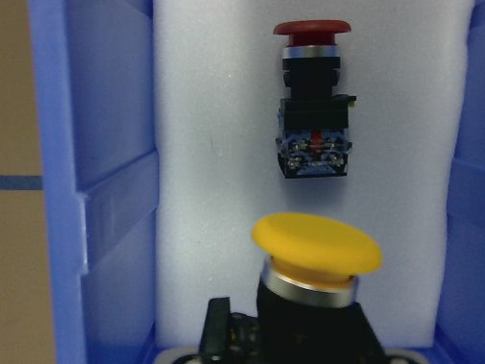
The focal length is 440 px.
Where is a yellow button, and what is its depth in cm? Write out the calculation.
Pixel: (321, 250)
Edge pixels: (259, 245), (381, 252)
Span in pixels = √((381 − 259)² + (252 − 245)²) = 122 px
True span ≈ 4.3 cm
Depth = focal length × true span ÷ span in pixels = 440 × 4.3 ÷ 122 = 15.5 cm
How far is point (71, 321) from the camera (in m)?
0.180
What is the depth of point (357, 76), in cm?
24.4
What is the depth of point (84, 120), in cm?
17.9
